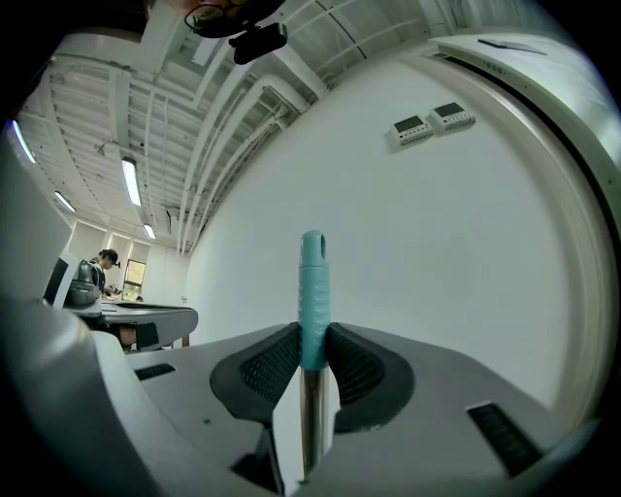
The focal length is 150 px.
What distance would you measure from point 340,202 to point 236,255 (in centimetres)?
67.5

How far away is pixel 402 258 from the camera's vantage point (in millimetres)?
232

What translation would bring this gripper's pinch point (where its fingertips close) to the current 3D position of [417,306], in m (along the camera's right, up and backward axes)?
(0.173, -0.037, -0.088)

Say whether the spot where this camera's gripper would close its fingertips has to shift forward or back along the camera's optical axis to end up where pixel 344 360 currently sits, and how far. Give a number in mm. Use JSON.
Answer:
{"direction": "back", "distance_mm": 28}

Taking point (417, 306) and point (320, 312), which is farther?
point (417, 306)

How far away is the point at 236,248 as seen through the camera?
0.812m

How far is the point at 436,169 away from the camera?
0.217m

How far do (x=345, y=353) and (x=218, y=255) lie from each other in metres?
1.294

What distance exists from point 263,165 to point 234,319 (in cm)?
98.3

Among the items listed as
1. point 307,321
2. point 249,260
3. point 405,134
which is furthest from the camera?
point 249,260

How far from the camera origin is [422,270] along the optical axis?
205 millimetres

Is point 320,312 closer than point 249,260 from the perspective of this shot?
Yes

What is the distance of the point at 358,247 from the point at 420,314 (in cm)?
16.8

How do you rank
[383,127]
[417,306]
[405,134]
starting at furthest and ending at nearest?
[383,127], [405,134], [417,306]

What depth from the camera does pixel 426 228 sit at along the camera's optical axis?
0.703 feet

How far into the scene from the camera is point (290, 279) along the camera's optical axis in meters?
0.410

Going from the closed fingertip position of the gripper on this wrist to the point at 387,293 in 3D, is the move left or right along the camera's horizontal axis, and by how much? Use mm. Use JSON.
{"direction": "right", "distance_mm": 137}

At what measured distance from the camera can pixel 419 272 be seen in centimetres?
20.7

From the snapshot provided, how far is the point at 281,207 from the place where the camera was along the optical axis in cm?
55.7

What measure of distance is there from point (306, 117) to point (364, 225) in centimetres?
88.3

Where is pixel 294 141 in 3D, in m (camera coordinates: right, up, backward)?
(-0.101, 0.596, -0.696)

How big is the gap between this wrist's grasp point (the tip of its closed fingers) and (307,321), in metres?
0.009

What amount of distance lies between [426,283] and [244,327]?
0.633 metres

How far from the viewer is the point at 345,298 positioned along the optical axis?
28.2 centimetres

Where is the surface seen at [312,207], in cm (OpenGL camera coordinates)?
(0.0, 12.6, -42.7)

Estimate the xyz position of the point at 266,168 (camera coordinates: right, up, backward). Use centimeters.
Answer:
(-30.1, 52.7, -85.7)

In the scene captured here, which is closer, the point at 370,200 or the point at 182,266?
the point at 370,200
